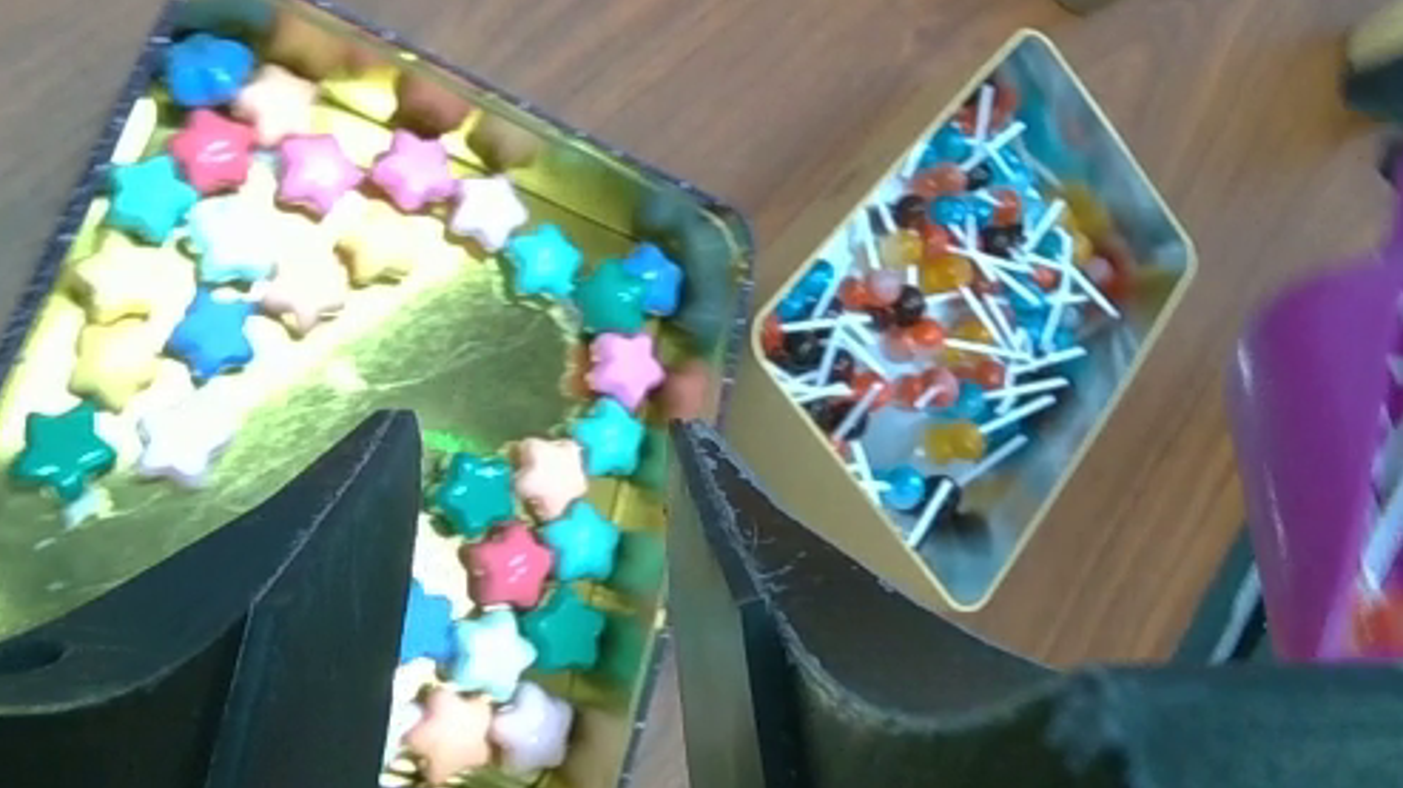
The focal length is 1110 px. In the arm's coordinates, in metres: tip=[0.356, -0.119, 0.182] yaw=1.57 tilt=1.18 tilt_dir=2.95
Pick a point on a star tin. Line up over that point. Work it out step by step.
Star tin: at (357, 376)
Going straight down, the gripper lands at: (294, 516)
Error right in the image: about 0.013 m
Error up in the image: about 0.038 m
Image right, in the arm's axes = (cos(yaw), sin(yaw)) = (cos(1.57), sin(1.57)) = (0.001, 1.000)
Image up, in the arm's axes = (-sin(yaw), cos(yaw)) = (-1.000, 0.001)
Move = error right * image right + error up * image up = 0.013 * (0.001, 1.000) + 0.038 * (-1.000, 0.001) = (-0.038, 0.013) m
Goal = tip + move = (0.356, -0.119) + (-0.038, 0.013) = (0.318, -0.106) m
Distance to move = sqrt((-0.038)^2 + 0.013^2) = 0.040 m
Lined up already (within 0.02 m)? 0.040 >= 0.02, so no
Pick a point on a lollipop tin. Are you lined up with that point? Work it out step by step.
Lollipop tin: at (1097, 405)
Going straight down, the gripper lands at: (294, 516)
Error right in the image: about 0.270 m
Error up in the image: about 0.042 m
Image right, in the arm's axes = (cos(yaw), sin(yaw)) = (cos(1.57), sin(1.57)) = (0.001, 1.000)
Image up, in the arm's axes = (-sin(yaw), cos(yaw)) = (-1.000, 0.001)
Move = error right * image right + error up * image up = 0.270 * (0.001, 1.000) + 0.042 * (-1.000, 0.001) = (-0.042, 0.270) m
Goal = tip + move = (0.356, -0.119) + (-0.042, 0.270) = (0.314, 0.151) m
Distance to move = sqrt((-0.042)^2 + 0.270^2) = 0.273 m
Lined up (within 0.02 m)? 0.273 >= 0.02, so no
